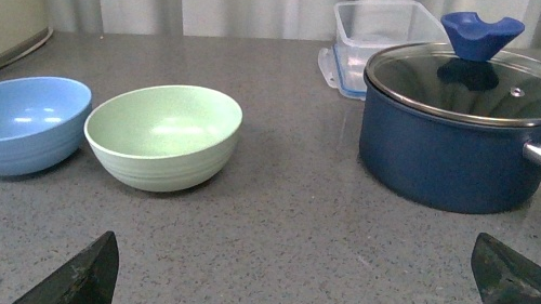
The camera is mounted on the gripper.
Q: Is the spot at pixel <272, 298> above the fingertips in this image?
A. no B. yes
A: A
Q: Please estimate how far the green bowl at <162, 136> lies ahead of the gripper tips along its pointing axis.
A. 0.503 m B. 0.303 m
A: B
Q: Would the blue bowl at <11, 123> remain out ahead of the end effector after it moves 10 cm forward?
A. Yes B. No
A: A
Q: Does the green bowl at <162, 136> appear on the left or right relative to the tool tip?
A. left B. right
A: A
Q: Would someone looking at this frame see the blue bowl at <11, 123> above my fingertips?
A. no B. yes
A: B
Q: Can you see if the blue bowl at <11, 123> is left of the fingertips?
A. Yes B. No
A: A
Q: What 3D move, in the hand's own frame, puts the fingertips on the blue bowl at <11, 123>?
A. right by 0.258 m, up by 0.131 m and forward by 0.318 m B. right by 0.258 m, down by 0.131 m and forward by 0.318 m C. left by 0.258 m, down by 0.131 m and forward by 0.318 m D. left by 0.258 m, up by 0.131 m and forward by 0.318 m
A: C
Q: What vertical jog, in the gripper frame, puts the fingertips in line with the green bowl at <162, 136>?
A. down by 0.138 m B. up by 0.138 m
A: A
